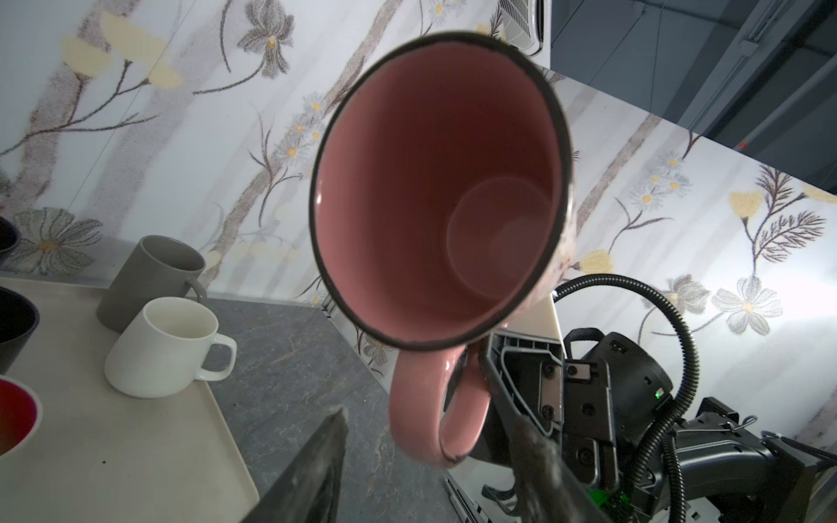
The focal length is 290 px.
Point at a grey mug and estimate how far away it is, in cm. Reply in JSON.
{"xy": [164, 266], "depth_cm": 39.0}
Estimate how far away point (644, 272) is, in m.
0.678
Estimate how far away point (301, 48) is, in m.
0.509
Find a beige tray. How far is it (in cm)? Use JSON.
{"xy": [120, 458], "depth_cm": 29.8}
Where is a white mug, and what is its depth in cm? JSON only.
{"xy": [158, 353], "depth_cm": 33.9}
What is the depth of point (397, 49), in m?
0.080
